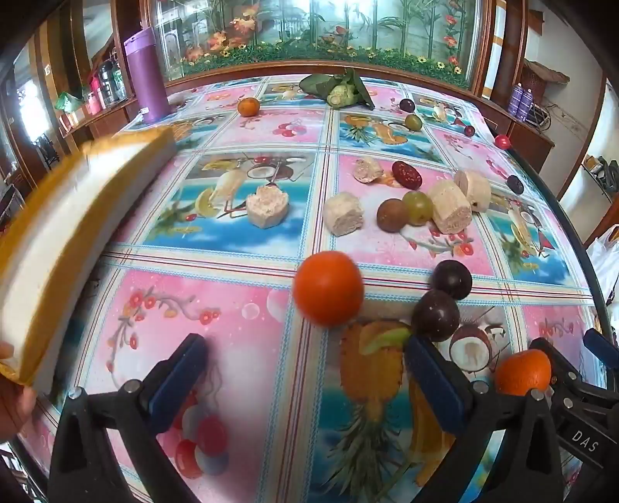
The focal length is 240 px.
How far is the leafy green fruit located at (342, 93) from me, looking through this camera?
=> approx. 27.7 cm
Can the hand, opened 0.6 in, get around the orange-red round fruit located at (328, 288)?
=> no
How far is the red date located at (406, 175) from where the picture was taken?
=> approx. 17.6 cm
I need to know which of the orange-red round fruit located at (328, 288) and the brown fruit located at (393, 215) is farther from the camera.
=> the brown fruit
